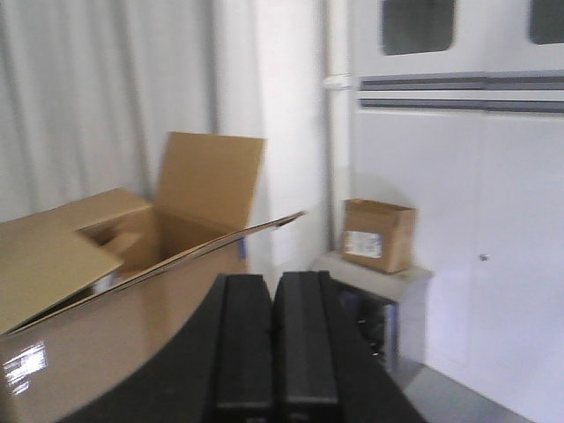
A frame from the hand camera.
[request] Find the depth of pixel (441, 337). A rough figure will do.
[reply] 140 centimetres.
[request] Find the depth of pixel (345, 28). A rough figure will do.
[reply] 144 centimetres.
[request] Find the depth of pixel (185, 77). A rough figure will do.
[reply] 137 centimetres.
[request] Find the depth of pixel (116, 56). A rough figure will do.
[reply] 129 centimetres.
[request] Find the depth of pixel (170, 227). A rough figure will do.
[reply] 120 centimetres.
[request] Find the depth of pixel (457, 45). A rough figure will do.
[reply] 115 centimetres.
